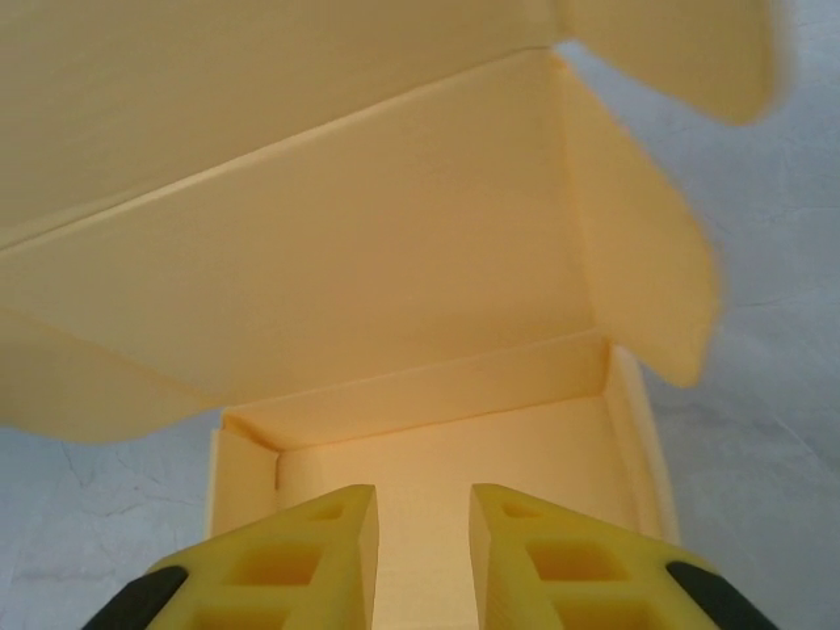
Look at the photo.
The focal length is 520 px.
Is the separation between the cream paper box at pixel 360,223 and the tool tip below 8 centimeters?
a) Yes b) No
a
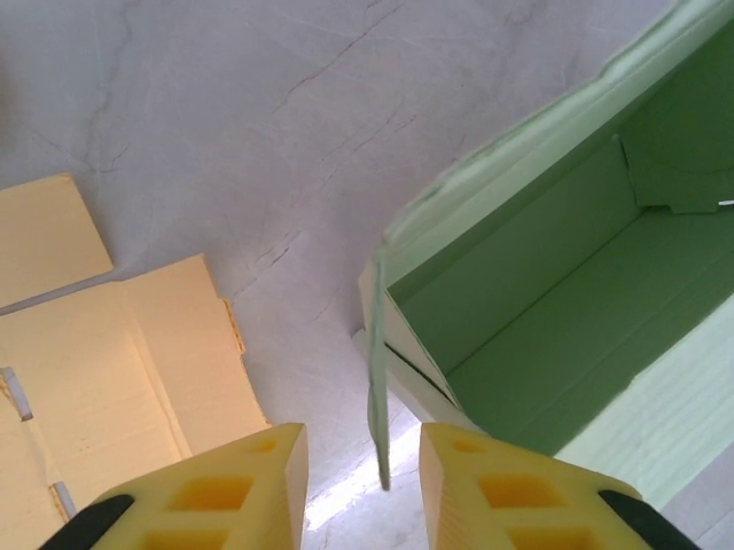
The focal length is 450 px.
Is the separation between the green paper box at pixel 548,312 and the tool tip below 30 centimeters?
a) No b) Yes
b
